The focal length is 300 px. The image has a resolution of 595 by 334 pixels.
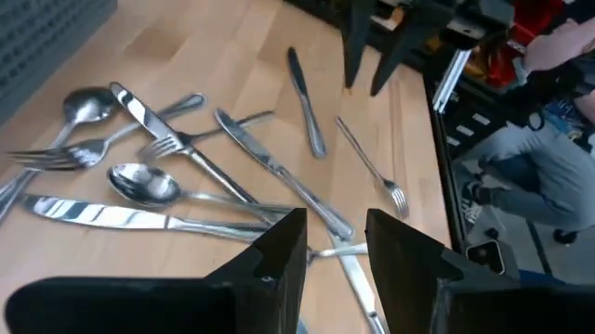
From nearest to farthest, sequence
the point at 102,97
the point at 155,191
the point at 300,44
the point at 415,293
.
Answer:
1. the point at 415,293
2. the point at 155,191
3. the point at 102,97
4. the point at 300,44

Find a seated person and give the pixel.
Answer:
(530, 157)

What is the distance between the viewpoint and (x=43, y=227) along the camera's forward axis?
227 millimetres

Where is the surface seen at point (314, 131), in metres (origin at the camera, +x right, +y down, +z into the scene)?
(0.019, -0.052, 0.402)

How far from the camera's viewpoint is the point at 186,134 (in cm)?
31.5

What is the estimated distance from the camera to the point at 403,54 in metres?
0.239

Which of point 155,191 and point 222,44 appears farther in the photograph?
point 222,44

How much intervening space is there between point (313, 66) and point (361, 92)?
3.55 inches

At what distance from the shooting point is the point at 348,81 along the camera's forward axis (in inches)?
9.63

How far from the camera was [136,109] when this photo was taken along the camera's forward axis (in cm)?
30.3

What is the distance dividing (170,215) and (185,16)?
0.308m

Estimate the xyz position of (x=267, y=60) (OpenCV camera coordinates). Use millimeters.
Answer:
(-49, -163, 445)

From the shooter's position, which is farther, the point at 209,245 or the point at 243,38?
the point at 243,38

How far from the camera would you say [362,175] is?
0.399 metres

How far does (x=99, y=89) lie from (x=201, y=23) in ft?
0.633

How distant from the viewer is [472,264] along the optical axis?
6.4 centimetres

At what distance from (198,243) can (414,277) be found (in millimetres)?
236

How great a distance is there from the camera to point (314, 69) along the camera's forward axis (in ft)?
1.590
